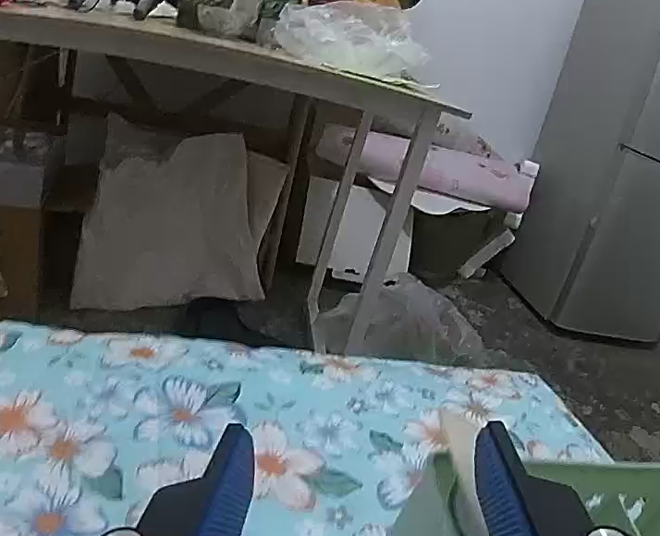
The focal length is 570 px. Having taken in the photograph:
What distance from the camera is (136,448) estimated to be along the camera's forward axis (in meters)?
0.339

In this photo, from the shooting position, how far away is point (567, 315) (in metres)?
1.994

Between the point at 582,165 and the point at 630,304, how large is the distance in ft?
1.914

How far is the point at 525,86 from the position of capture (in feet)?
7.280

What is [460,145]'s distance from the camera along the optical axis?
2.145m

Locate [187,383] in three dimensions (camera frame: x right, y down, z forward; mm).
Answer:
(-105, 83, 403)

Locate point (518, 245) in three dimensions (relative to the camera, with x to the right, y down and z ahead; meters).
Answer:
(0.786, -0.100, 2.294)

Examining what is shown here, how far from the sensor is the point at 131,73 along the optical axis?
1.738m

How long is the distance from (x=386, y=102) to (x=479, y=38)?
1.442 metres

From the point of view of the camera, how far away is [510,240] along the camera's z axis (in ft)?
7.237

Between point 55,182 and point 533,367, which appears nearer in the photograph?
point 55,182

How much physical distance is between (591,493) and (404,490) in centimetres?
14.6

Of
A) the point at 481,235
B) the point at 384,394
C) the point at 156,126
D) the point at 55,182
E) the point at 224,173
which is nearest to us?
the point at 384,394

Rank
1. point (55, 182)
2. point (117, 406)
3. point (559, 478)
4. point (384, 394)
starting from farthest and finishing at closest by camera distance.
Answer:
point (55, 182) > point (384, 394) > point (117, 406) > point (559, 478)

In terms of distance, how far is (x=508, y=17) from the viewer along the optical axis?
6.850 ft

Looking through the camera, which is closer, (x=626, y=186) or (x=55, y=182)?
(x=55, y=182)

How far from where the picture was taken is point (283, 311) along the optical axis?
161.1 cm

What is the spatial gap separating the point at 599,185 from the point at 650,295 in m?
0.541

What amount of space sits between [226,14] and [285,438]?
3.096ft

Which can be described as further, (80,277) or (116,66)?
(116,66)

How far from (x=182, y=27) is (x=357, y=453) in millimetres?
1057

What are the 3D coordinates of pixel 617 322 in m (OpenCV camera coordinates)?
(1.136, 0.205, 2.046)

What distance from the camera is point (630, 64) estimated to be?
1749mm
